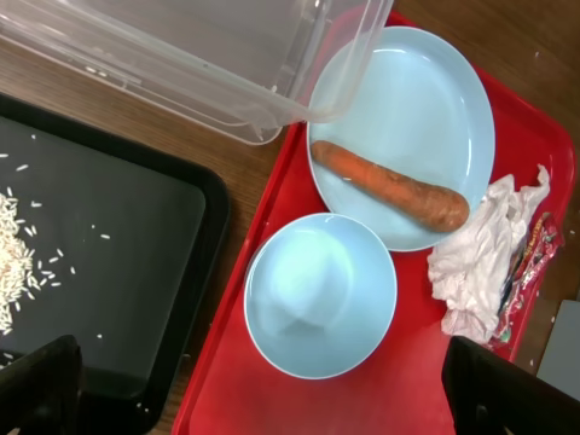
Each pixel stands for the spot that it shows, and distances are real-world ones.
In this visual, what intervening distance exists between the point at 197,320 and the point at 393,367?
7.34 inches

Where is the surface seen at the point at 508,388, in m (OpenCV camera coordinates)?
(0.040, 0.031, 0.073)

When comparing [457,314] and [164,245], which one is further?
[457,314]

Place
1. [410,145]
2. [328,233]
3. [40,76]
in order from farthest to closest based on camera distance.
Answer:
[410,145]
[328,233]
[40,76]

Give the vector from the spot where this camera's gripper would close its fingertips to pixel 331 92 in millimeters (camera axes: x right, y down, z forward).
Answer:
(30, -104, 126)

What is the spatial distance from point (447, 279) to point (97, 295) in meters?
0.27

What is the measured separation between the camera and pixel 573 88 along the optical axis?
0.43 metres

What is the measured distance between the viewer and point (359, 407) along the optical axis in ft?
1.15

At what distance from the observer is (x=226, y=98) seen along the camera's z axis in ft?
0.90

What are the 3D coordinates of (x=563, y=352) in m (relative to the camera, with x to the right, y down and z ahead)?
(0.282, 0.139, 0.418)

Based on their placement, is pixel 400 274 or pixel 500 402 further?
pixel 400 274

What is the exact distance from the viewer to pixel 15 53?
0.803 feet

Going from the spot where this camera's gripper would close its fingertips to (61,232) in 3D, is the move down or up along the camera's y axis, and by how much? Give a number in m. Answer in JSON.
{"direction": "up", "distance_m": 0.024}

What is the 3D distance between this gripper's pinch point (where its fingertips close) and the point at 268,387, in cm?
24.6

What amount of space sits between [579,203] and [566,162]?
6.0cm

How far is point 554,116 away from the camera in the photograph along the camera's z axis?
0.42m

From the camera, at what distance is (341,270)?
326mm

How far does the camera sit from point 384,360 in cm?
35.7

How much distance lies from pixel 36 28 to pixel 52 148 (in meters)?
0.08

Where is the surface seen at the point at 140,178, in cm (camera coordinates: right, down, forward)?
(-10.7, -2.8, 27.5)

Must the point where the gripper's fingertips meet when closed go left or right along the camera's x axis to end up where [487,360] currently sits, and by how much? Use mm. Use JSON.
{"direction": "right", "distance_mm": 47}

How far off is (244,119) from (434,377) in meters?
0.30

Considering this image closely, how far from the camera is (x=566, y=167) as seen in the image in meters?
0.41

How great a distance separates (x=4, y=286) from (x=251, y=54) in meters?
0.24

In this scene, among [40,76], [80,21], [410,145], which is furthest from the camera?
[410,145]

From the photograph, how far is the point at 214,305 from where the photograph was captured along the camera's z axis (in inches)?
11.76

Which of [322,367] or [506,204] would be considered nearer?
[322,367]
